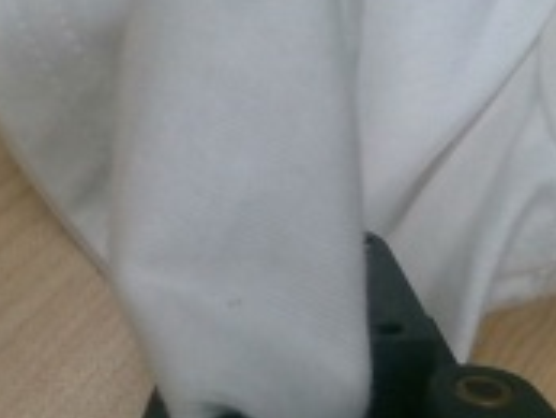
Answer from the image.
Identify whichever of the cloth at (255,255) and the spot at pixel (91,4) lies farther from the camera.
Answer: The spot at pixel (91,4)
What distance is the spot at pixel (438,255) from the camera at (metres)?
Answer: 0.102 metres
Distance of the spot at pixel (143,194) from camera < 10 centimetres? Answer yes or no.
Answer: Yes
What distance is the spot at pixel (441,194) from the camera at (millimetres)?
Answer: 106 millimetres
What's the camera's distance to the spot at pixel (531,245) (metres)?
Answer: 0.101 metres
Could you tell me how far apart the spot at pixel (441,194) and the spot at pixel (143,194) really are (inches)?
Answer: 2.0 inches
